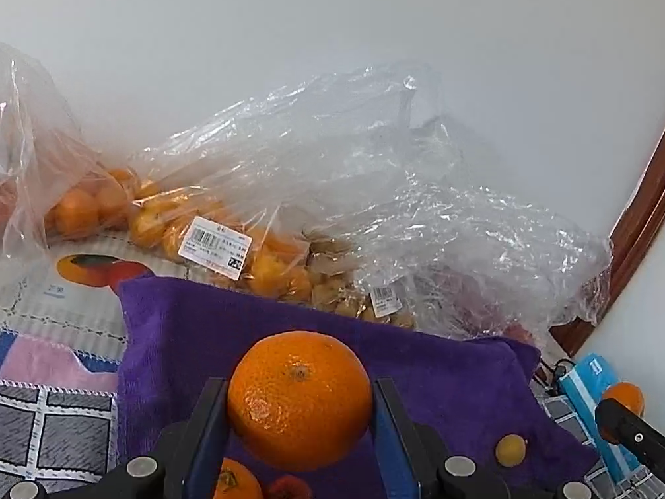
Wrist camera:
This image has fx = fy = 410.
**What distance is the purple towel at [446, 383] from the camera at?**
0.339 m

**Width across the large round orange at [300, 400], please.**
0.040 m

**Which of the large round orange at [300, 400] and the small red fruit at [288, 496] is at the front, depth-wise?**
the large round orange

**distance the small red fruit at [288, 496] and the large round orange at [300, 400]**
0.106 m

